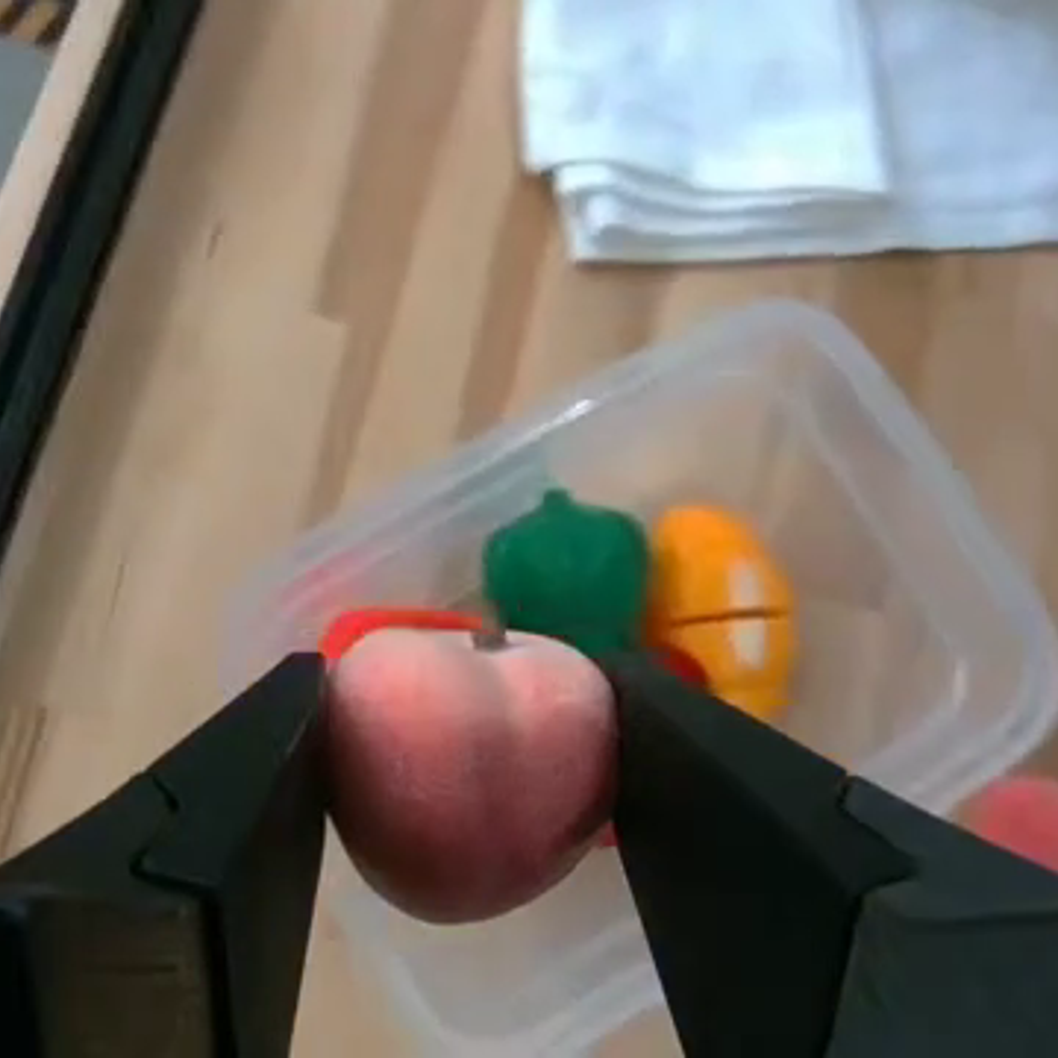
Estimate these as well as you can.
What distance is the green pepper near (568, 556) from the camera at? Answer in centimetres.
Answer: 25.9 centimetres
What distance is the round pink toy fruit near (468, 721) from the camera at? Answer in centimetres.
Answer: 9.0 centimetres
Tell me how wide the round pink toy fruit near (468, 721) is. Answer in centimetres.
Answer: 2.8 centimetres
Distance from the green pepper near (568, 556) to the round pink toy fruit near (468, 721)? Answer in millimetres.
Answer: 174 millimetres
